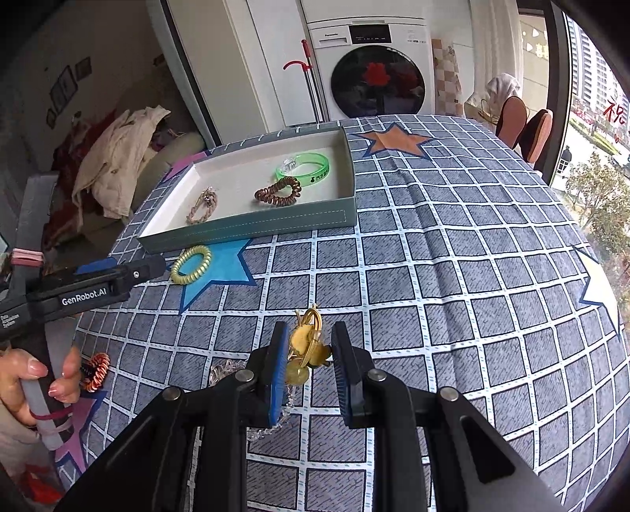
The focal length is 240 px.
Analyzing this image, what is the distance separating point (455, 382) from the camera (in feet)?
0.426

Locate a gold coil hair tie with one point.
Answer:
[192, 265]

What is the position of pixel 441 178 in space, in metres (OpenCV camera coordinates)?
(0.174, -0.118, 0.265)

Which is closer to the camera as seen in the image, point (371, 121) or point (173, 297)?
point (173, 297)

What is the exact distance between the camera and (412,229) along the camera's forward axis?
22.0cm

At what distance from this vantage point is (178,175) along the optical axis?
47.9 centimetres

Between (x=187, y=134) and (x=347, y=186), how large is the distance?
116.5cm

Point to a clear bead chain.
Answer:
(225, 372)

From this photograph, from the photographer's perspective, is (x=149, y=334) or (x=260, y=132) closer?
(x=149, y=334)

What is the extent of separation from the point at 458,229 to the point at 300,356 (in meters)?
0.201

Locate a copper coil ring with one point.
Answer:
[95, 372]

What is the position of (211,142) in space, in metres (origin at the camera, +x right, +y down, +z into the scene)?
(-0.506, -0.659, 1.066)

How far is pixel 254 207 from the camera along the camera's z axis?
296mm

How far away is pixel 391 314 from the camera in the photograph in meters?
0.173

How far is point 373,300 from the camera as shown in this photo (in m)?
0.185

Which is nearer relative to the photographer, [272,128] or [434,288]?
[434,288]

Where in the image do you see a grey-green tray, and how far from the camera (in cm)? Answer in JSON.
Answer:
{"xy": [252, 230], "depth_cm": 25.3}

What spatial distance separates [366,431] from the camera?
127 millimetres

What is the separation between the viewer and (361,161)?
1.056ft

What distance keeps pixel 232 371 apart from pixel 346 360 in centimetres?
12.3

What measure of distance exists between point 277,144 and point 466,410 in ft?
1.369
